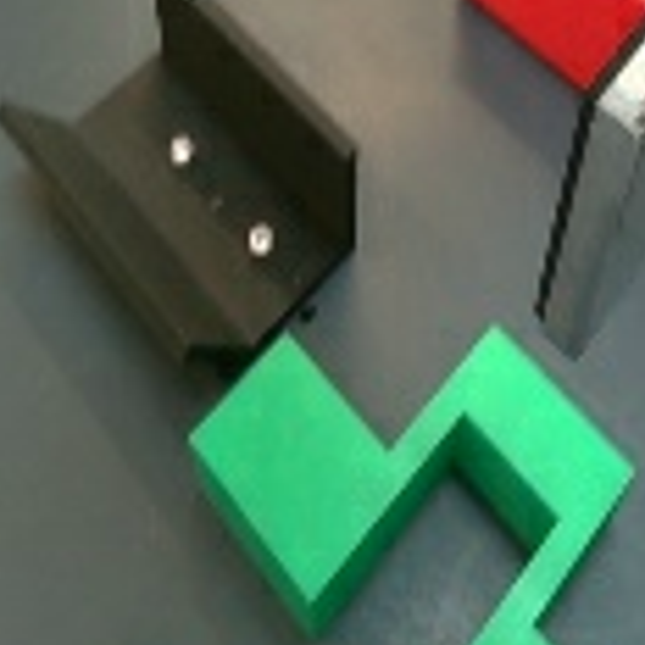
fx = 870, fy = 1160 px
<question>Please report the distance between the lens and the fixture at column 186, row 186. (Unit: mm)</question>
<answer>Estimated at 363 mm.</answer>
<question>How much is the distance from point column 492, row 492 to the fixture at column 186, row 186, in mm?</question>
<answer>The distance is about 157 mm.</answer>
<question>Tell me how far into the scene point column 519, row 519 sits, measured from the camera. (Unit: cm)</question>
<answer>Looks like 30.1 cm.</answer>
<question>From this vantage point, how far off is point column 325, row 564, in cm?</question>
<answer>About 27.3 cm from the camera.</answer>
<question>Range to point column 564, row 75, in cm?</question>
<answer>Point column 564, row 75 sits about 39.5 cm away.</answer>
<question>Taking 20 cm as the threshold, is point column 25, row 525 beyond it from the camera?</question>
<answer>yes</answer>
